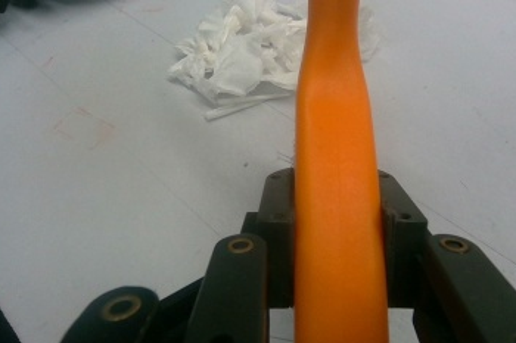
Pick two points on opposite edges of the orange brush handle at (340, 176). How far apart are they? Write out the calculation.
Real size: about 2.2 cm
Endpoints: (297, 176), (376, 176)
Apparent size = 376 - 297 = 79 px
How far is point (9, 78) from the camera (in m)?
0.266
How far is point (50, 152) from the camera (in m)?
0.226
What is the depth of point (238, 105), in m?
0.236
